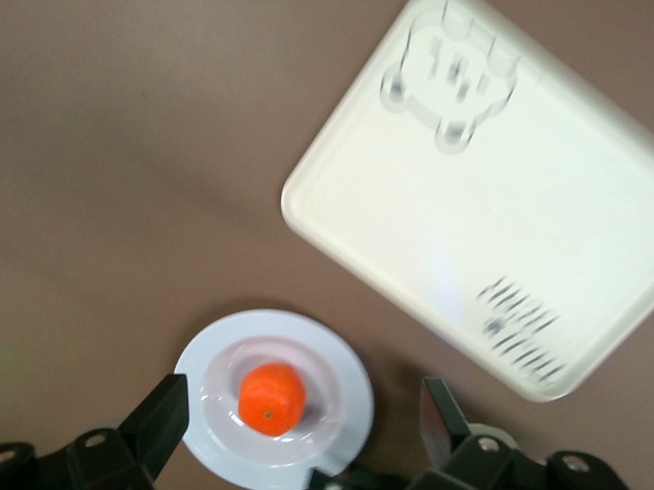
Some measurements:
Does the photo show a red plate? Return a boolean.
false
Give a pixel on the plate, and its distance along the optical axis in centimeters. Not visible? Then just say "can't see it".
(347, 379), 42.1 cm
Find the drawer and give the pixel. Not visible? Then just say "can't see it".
can't see it
